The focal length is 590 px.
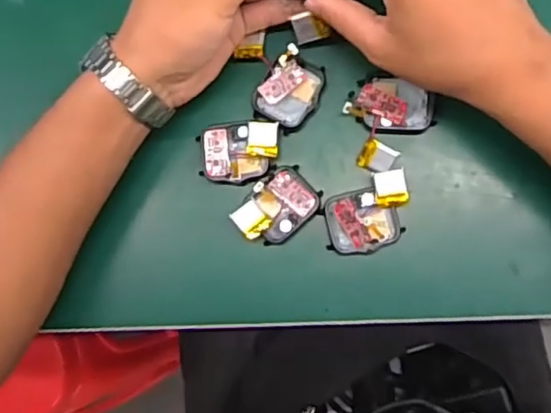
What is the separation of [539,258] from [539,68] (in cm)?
12.5

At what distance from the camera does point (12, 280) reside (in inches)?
13.01

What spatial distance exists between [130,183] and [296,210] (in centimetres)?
10.9

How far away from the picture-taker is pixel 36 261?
0.337 metres

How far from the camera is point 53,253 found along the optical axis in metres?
0.346

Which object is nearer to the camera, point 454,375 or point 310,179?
point 310,179

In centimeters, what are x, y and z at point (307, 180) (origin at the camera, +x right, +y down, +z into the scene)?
(2.0, -1.6, 37.5)

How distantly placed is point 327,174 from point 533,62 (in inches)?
5.41

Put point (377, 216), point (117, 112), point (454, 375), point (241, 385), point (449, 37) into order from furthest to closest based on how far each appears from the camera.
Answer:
point (241, 385) → point (454, 375) → point (377, 216) → point (117, 112) → point (449, 37)

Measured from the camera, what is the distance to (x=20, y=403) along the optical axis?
67.8 cm

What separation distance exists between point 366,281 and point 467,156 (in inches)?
4.00

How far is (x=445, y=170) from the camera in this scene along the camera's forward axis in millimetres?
369

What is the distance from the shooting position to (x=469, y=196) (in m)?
0.365

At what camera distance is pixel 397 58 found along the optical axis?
310 mm

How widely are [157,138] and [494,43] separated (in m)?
0.208

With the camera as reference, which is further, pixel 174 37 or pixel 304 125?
pixel 304 125

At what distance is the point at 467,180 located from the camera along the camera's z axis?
366mm

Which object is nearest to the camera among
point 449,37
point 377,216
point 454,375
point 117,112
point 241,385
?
point 449,37

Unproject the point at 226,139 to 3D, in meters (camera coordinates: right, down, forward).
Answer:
(-0.032, -0.043, 0.375)

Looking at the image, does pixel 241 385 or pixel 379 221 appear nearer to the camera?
pixel 379 221

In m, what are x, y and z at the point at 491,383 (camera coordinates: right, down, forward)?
(0.168, 0.137, 0.452)

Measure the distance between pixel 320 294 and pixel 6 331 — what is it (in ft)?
0.619

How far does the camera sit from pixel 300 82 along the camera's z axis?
14.72 inches
